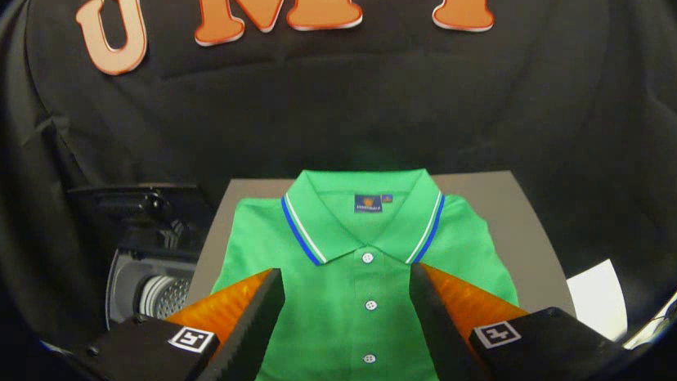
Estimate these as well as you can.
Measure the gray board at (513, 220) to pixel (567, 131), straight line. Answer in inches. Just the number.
31.5
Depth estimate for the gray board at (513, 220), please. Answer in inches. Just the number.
11.2
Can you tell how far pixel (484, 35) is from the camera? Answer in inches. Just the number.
18.9
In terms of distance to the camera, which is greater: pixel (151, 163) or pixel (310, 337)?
pixel (151, 163)
